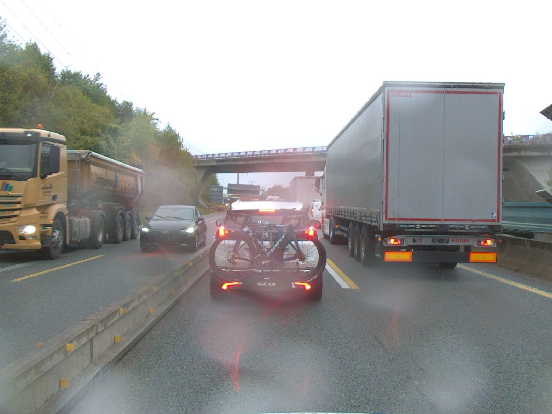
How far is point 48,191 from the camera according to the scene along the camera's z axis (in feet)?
49.4

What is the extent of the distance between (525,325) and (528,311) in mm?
1188

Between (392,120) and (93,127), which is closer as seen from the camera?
(392,120)

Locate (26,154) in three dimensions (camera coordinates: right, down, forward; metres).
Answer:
(-7.44, -1.48, 17.02)

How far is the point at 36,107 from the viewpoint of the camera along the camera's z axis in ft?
123

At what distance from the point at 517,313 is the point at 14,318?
699 cm

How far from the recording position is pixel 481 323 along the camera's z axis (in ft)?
24.5

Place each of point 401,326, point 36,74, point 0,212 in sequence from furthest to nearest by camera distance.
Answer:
point 36,74
point 0,212
point 401,326

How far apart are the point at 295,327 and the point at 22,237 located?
10190 millimetres

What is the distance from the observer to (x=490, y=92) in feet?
37.7

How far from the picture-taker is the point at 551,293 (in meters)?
10.2

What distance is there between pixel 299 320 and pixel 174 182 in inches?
2532

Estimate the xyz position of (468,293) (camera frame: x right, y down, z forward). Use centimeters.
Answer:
(373, 160, 1083)

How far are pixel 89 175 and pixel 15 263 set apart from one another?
467cm

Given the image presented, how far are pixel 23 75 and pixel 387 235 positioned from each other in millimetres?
33561

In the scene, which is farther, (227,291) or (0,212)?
(0,212)

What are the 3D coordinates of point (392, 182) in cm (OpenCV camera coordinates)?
(238, -48, 1149)

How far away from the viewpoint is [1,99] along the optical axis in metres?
29.9

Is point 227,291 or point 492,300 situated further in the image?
point 492,300

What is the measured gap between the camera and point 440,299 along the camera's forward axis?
9.24 meters

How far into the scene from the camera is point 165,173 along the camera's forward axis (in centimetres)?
6916

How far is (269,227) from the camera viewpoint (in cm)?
803

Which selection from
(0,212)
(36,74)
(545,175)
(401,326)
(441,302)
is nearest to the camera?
(401,326)
